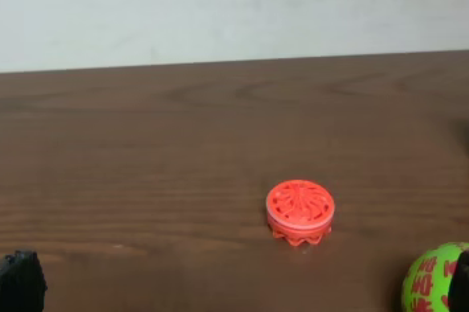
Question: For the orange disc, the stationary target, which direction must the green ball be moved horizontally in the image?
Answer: Left

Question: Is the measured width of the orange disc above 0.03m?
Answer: Yes

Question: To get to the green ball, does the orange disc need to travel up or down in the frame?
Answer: Down

